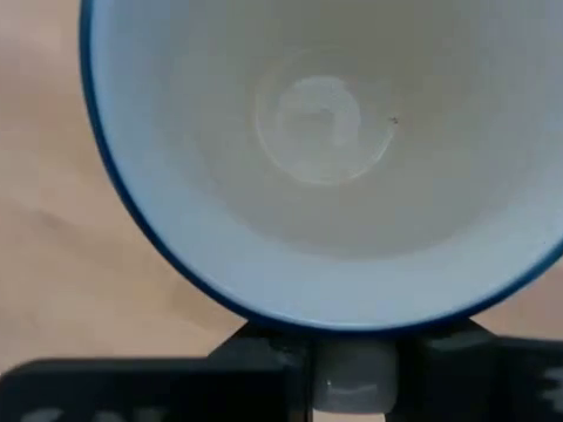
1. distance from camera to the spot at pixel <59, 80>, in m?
0.346 m.
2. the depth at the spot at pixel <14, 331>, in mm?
356 mm.
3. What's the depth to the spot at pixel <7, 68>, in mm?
352 mm.
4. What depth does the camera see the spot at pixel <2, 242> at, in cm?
35.5 cm.
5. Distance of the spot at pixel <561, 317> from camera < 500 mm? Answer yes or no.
Yes.
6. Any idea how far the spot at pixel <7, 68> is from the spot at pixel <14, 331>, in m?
0.237 m.
